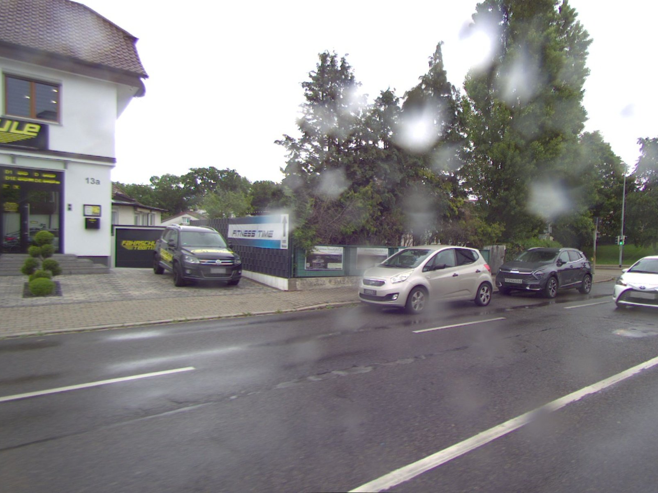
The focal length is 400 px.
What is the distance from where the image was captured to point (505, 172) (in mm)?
18327

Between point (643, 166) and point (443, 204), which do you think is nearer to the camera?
point (443, 204)

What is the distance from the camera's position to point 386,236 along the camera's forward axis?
14902 millimetres

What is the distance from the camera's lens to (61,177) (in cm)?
1381

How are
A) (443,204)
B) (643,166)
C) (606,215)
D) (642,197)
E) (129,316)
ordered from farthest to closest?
(606,215)
(643,166)
(642,197)
(443,204)
(129,316)

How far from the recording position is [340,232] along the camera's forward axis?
1306 cm

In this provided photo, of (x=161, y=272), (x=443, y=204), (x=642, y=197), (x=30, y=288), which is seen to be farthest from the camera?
(x=642, y=197)

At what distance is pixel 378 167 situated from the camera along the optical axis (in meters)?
14.6

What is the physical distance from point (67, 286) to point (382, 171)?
34.4 feet

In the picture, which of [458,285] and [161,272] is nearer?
[458,285]

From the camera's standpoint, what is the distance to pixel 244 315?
8594 mm

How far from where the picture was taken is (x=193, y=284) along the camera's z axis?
12.0 m

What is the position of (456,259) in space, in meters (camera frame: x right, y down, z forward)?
(3.33, 0.33, 10.39)

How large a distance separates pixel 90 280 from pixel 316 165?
749cm

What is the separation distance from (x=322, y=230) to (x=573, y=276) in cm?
911

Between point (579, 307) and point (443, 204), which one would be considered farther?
point (443, 204)

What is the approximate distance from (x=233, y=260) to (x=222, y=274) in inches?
21.9

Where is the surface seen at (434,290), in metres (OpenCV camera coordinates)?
(2.58, 1.03, 9.78)

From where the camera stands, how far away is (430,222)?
1560cm

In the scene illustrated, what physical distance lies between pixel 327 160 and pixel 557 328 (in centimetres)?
880

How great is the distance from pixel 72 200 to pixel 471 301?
13.1 m

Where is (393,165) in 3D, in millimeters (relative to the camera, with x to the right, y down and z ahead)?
(2489, -2998, 15418)

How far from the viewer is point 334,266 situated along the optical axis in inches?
517
